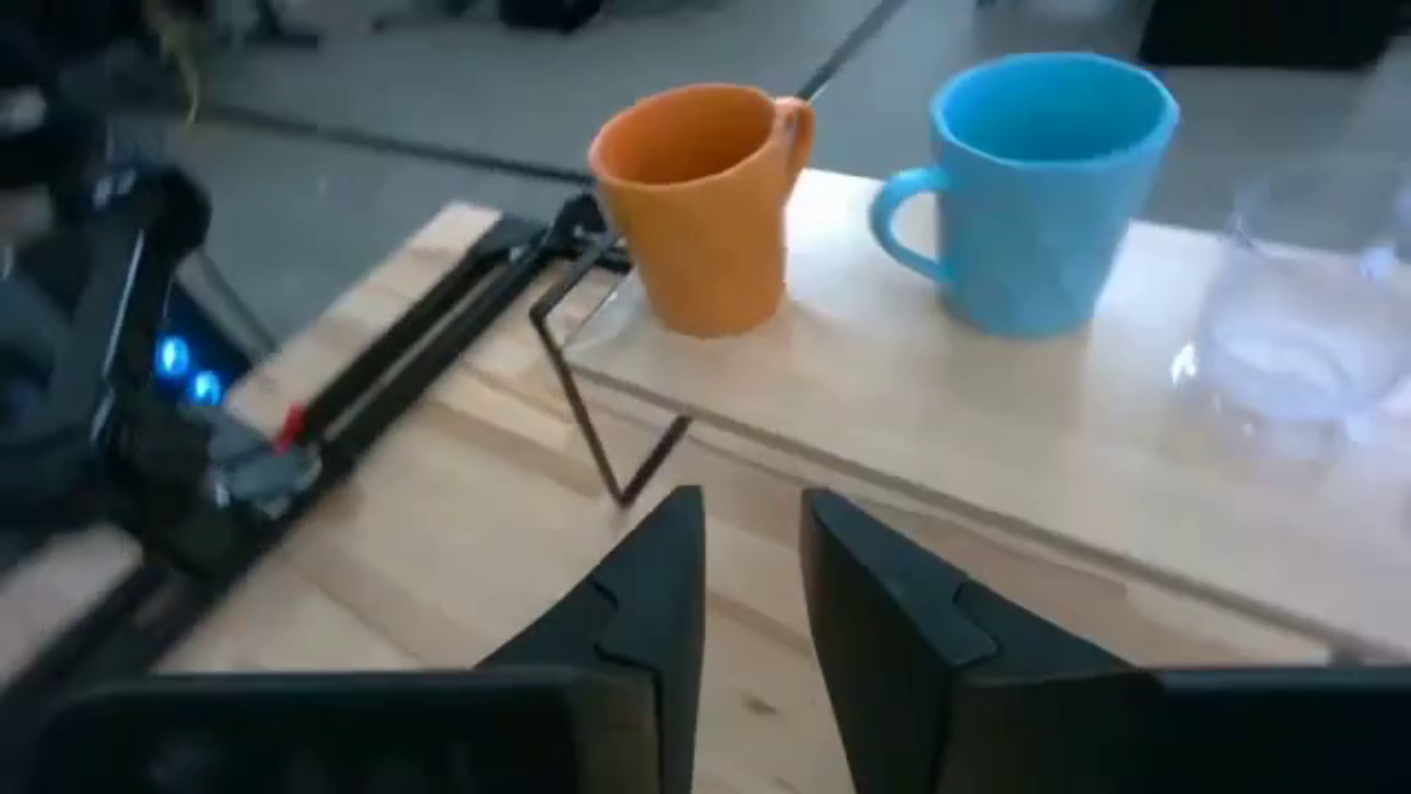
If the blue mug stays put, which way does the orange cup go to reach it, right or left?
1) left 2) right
2
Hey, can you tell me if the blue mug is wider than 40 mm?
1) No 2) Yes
2
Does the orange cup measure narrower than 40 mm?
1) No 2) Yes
1
